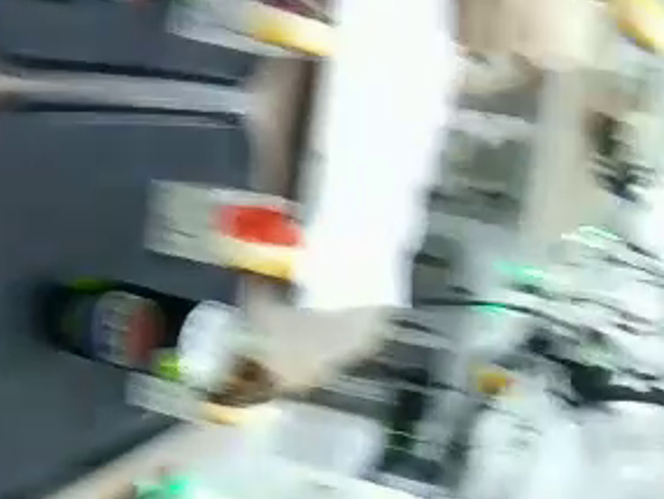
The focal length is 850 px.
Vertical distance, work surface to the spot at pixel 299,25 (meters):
0.088
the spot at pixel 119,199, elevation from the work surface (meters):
0.000
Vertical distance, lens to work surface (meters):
0.362
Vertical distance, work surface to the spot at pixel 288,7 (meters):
0.077
